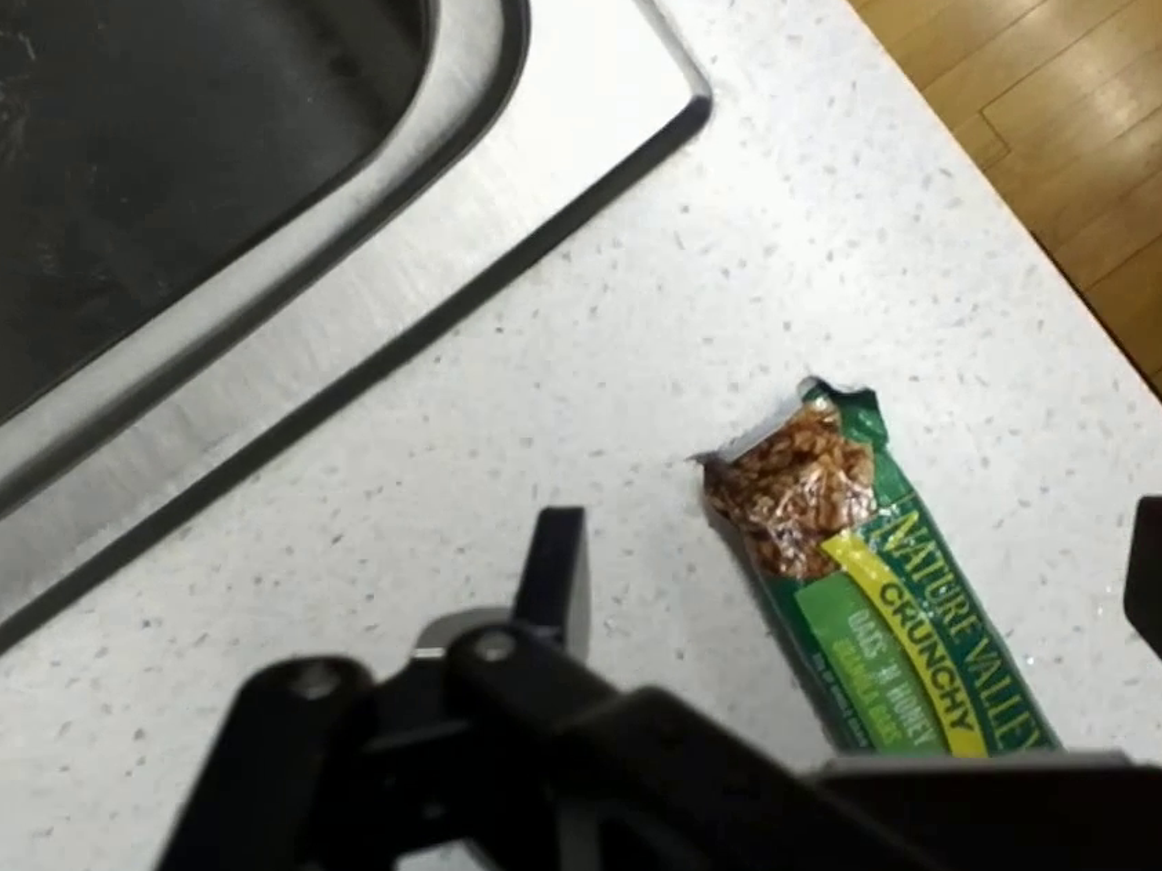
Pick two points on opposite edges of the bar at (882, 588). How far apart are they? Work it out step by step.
True size ≈ 4.3 cm
Edges: (786, 640), (953, 551)
Apparent size = √((953 - 786)² + (640 - 551)²) = 189 px
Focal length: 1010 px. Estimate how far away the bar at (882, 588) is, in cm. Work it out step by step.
Depth = focal length · true size / apparent size = 1010 · 4.3 / 189 = 23.0 cm
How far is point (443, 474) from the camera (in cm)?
25.6
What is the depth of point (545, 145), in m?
0.260
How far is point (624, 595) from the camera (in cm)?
25.1
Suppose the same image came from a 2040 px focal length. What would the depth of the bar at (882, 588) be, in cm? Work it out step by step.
Depth = focal length · true size / apparent size = 2040 · 4.3 / 189 = 46.4 cm
